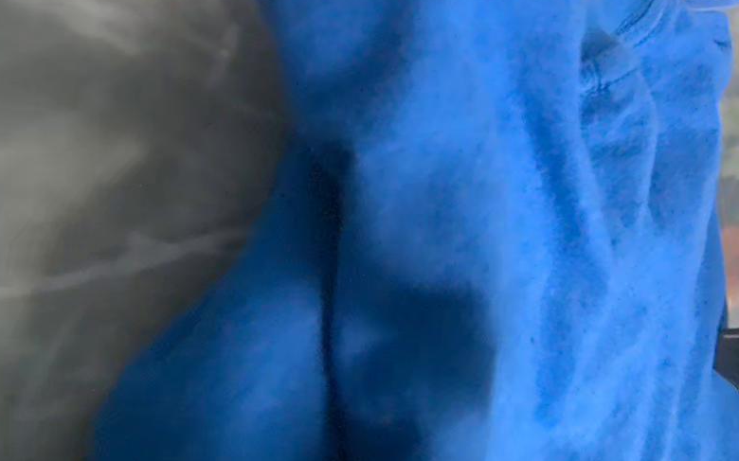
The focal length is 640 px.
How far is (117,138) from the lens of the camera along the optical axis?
0.301 ft

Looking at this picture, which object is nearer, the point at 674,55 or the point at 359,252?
the point at 359,252

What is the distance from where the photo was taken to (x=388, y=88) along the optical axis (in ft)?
0.284

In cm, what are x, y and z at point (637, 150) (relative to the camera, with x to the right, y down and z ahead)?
(7.5, -2.1, 16.9)

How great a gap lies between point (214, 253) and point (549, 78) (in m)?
0.062

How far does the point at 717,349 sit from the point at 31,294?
248mm

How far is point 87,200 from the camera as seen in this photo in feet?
0.293

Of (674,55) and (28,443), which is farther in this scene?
(674,55)

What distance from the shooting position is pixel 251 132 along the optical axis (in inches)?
4.21

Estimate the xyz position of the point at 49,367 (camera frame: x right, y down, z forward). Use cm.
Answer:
(-3.9, 1.6, 8.8)

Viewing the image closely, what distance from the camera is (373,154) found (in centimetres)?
8.6

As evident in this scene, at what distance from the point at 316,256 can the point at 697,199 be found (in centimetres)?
17.3

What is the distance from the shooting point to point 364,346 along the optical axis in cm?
9.2

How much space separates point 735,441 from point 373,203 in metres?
0.242

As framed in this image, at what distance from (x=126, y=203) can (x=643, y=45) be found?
0.174 metres

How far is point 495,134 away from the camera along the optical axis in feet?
0.318

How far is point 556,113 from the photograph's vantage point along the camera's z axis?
0.109 m

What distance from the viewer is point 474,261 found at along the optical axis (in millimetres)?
91

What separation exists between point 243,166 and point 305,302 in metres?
0.027

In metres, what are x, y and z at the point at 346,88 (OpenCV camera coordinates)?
(-0.003, -0.018, 0.087)
